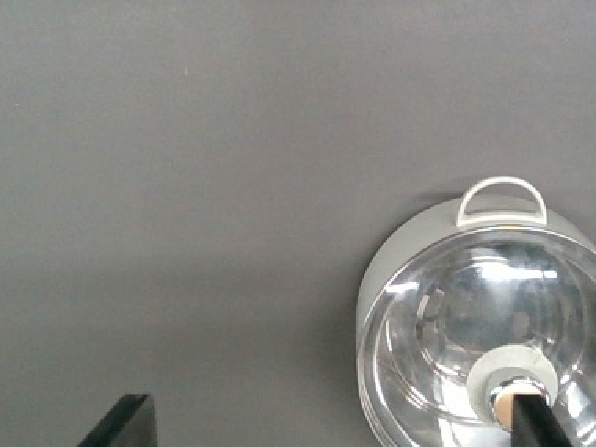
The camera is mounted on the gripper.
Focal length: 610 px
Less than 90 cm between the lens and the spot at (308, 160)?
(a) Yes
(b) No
a
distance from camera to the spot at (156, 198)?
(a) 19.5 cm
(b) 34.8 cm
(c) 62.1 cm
c
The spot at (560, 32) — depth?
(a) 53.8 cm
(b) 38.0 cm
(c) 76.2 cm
a
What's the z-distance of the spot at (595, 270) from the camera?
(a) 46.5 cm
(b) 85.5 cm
a
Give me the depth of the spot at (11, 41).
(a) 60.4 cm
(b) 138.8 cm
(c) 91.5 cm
a
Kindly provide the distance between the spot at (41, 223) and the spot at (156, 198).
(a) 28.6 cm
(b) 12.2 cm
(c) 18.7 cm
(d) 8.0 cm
b
